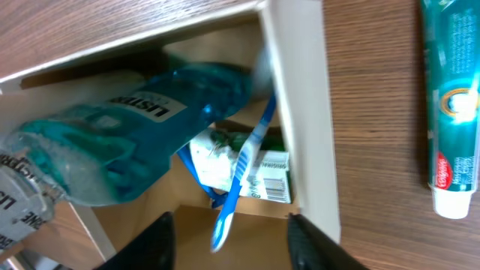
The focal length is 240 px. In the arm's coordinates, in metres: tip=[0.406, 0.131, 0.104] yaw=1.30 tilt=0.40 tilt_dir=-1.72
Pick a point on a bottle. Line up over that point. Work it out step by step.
Bottle: at (85, 156)
Where the gripper would land: (296, 117)
Gap right in the image ~ -0.054 m
Gap up in the image ~ 0.027 m (as if seen from straight overhead; perspective puts the point's pixel below the landing spot)
Image right, in the arm's axes = (cos(yaw), sin(yaw)) = (cos(1.30), sin(1.30)) = (0.267, 0.964)
Image up, in the arm's axes = (-sin(yaw), cos(yaw)) = (-0.964, 0.267)
Move = gap right * image right + gap up * image up = -0.054 * (0.267, 0.964) + 0.027 * (-0.964, 0.267) = (-0.040, -0.045) m
Goal = tip + move = (0.406, 0.131) + (-0.040, -0.045) = (0.366, 0.086) m
Length of the move = sqrt((-0.040)**2 + (-0.045)**2) = 0.060 m
Lined up to begin with (within 0.02 m)? 0.060 >= 0.02, so no
